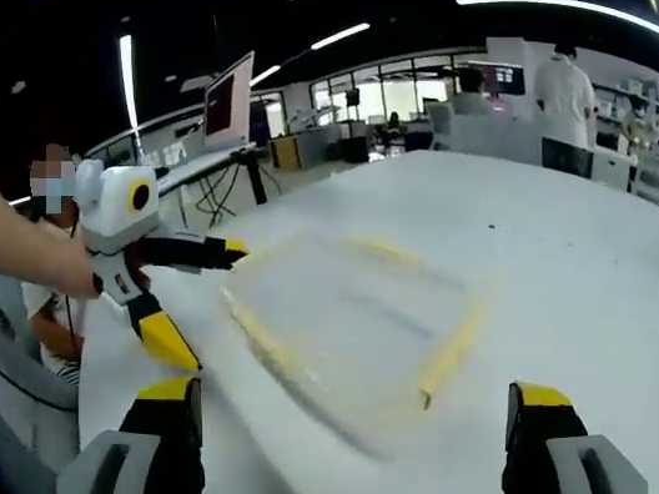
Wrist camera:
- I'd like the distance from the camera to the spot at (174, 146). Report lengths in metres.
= 4.453
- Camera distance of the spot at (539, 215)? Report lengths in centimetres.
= 35.3
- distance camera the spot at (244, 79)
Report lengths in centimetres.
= 54.5
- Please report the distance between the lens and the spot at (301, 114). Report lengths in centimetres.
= 519.5
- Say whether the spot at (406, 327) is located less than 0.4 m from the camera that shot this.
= Yes
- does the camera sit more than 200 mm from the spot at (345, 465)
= No
